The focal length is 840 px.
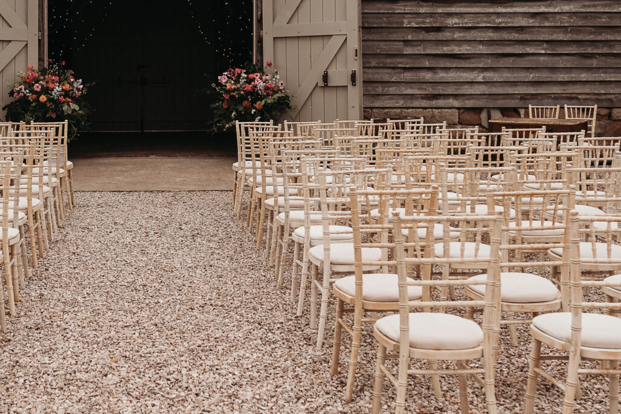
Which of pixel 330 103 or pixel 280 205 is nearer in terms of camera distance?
pixel 280 205

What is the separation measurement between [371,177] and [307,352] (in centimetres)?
150

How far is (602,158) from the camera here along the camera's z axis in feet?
21.4

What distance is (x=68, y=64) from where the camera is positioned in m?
14.7

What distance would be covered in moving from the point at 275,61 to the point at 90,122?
5604 mm

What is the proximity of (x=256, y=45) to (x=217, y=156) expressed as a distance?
69.8 inches

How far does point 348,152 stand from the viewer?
6.95 m

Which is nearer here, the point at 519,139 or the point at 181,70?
the point at 519,139

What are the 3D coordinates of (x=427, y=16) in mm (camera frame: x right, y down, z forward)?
(1450, -2438, 10911)

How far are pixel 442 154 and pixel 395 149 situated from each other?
957 millimetres

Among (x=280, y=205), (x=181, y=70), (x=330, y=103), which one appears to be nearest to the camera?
(x=280, y=205)

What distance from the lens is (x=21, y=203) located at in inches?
234

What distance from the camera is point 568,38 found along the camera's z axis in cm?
1126

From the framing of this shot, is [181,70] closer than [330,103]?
No

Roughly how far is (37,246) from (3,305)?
155 centimetres

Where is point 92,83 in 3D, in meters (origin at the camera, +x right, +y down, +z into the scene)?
(-3.82, -2.16, 14.22)

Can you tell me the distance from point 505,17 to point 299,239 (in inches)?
283

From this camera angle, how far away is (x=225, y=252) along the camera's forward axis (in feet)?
20.8

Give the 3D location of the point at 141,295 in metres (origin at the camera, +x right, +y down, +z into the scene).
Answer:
(-1.06, 0.55, 5.19)

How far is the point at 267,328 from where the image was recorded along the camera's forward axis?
4.65m

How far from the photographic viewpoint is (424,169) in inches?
205

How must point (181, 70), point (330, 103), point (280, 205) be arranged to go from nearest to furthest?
point (280, 205) < point (330, 103) < point (181, 70)

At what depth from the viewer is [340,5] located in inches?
388
